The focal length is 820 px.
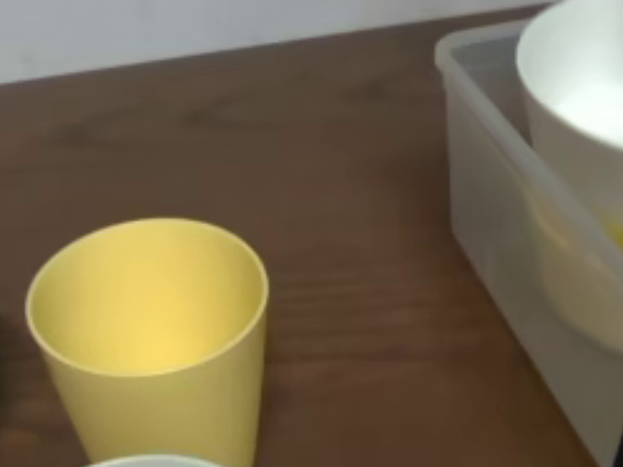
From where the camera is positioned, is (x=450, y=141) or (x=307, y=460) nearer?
(x=307, y=460)

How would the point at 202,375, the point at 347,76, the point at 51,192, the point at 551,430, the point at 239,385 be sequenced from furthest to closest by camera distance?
the point at 347,76 → the point at 51,192 → the point at 551,430 → the point at 239,385 → the point at 202,375

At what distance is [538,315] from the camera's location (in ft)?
1.059

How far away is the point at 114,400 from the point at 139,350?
0.231 ft

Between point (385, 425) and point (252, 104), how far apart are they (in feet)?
0.886

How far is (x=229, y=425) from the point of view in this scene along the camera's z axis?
268mm

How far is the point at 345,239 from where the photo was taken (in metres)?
0.410

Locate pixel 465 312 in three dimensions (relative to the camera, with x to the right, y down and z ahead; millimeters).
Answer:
(65, 34, 368)

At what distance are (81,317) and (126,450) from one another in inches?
2.00

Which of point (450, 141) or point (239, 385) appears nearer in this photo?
point (239, 385)

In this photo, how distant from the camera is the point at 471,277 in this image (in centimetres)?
38.7

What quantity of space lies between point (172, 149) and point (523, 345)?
9.30 inches

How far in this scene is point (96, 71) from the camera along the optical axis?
1.882ft

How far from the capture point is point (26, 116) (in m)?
0.526

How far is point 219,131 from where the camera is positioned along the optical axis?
0.500 meters

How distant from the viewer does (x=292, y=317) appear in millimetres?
367

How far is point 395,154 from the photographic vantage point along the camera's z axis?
47.5 centimetres

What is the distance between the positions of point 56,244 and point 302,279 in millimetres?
130

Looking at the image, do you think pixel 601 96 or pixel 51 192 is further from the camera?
pixel 51 192

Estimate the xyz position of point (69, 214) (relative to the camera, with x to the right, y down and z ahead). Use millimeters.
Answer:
(-133, -10, 433)

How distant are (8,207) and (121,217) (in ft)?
0.226

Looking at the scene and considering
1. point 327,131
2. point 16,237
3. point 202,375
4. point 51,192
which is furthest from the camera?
point 327,131

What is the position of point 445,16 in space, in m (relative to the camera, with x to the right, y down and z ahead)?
(0.098, -0.162, 0.613)
